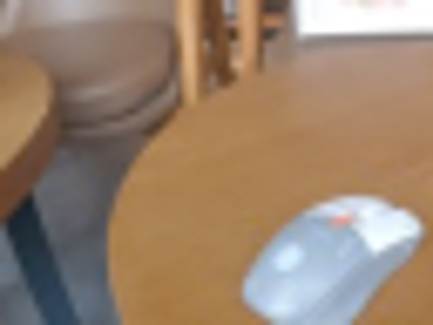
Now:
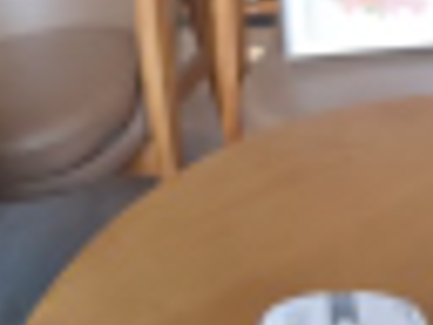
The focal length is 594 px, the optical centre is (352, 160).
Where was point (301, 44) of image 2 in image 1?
[308, 26]
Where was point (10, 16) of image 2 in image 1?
[52, 7]
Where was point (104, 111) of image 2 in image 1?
[149, 73]
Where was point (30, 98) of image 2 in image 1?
[84, 64]
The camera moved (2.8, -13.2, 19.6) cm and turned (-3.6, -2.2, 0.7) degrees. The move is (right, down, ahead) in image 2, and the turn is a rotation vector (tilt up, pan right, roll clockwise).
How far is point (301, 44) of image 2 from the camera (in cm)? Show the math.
Match in image 1: (308, 26)
Lens distortion: small
Without the rotation = (308, 26) rotated by (3.6, 2.2, -0.7) degrees = (328, -13)
Shift in y = -13 − 44 = -57 px
Pixels from centre = -13 − 160 = -173 px
Depth = (focal length × move down − pixels from centre × move ahead) / shift = (594 × (-13.2) − (-173) × 19.6) / (-57) = (-7840.8 − (-3390.8)) / (-57) = -4450 / (-57) = 78.1 cm
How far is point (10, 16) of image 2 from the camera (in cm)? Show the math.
Match in image 1: (52, 7)
Lens distortion: too large to triangulate
Depth ≈ 97.6 cm
